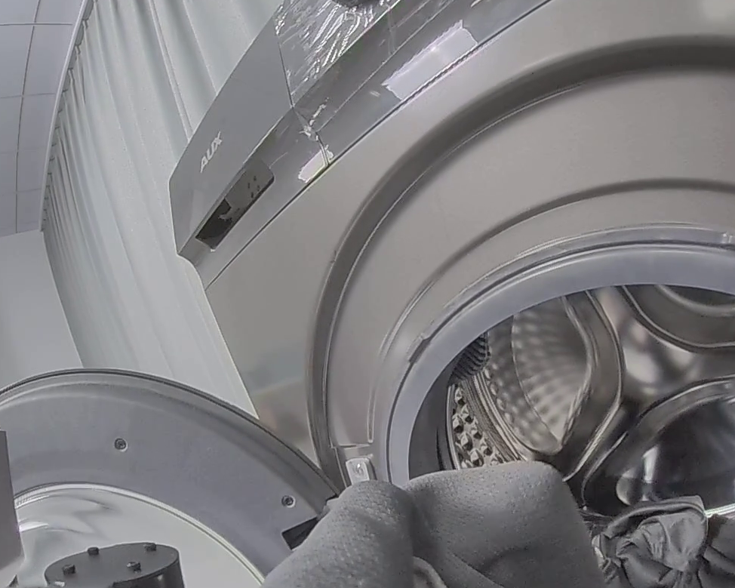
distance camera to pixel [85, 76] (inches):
76.0
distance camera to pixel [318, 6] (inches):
7.8
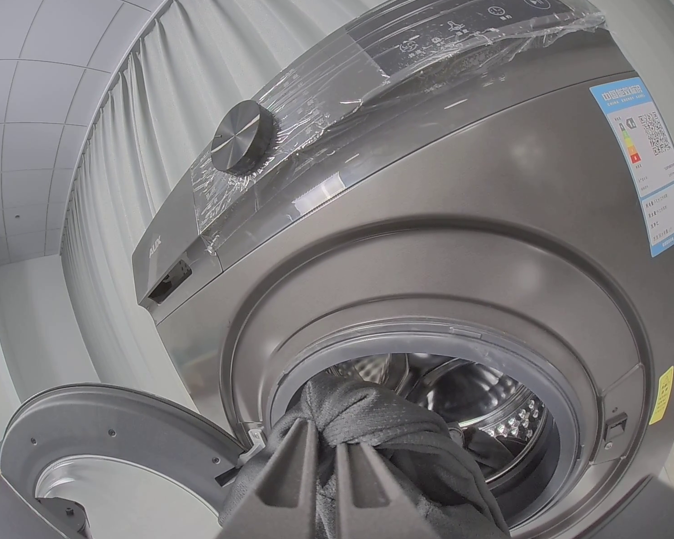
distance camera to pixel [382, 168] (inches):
5.4
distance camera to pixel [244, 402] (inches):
9.7
